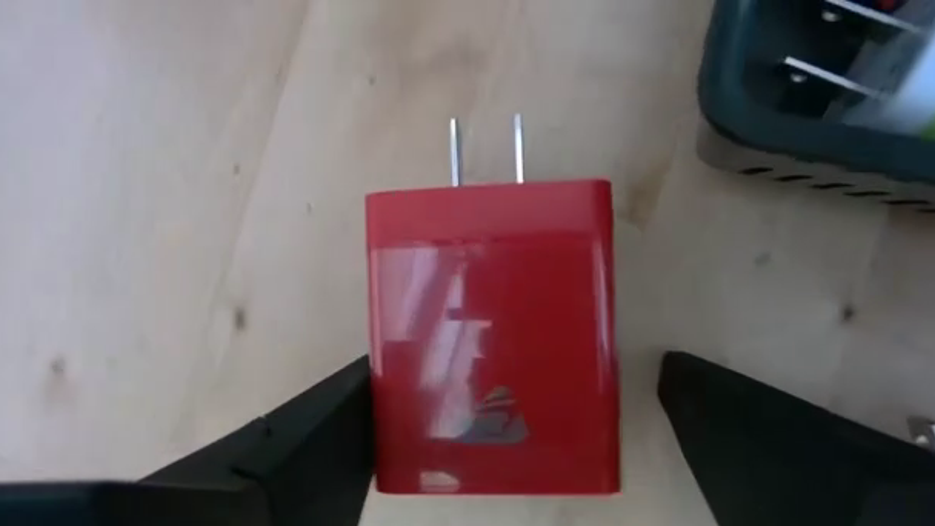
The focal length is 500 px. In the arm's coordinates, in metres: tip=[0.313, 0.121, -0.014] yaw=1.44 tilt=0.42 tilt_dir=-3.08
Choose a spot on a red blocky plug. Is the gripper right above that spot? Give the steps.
Red blocky plug: at (491, 331)
Going straight down, the gripper lands at: (525, 369)
Gap right in the picture ≈ -0.006 m
Gap up in the picture ≈ 0.009 m
Picture right, in the arm's axes = (cos(yaw), sin(yaw)) = (cos(1.44), sin(1.44)) = (0.130, 0.991)
Picture up, in the arm's axes = (-sin(yaw), cos(yaw)) = (-0.991, 0.130)
Move = gap right · picture right + gap up · picture up = -0.006 · (0.130, 0.991) + 0.009 · (-0.991, 0.130) = (-0.010, -0.005) m
Goal = tip + move = (0.313, 0.121) + (-0.010, -0.005) = (0.303, 0.116) m
Length of the move = √((-0.010)² + (-0.005)²) = 0.011 m
Lined up (within 0.02 m)? 0.011 < 0.02, so yes
